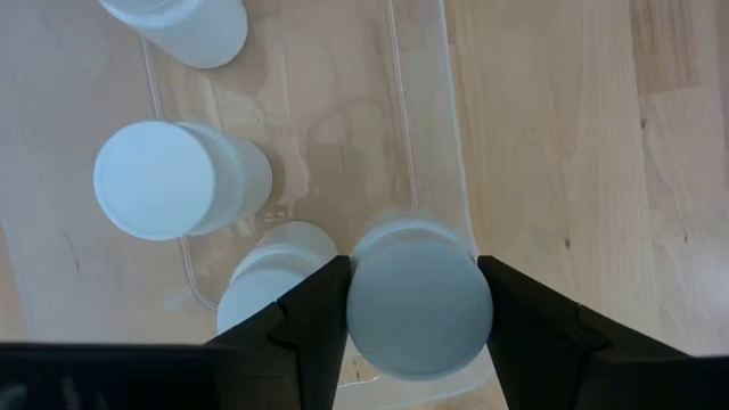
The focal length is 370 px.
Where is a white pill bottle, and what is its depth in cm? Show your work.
Position in the image: (420, 313)
Edge pixels: (412, 379), (428, 220)
Apparent size = sqrt((428 - 412)^2 + (379 - 220)^2) = 160 px
Physical size: about 4.2 cm
Distance = focal length * physical size / apparent size = 370 * 4.2 / 160 = 9.7 cm
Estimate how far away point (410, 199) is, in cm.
20.2
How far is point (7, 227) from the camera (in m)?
0.185
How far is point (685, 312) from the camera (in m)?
0.224
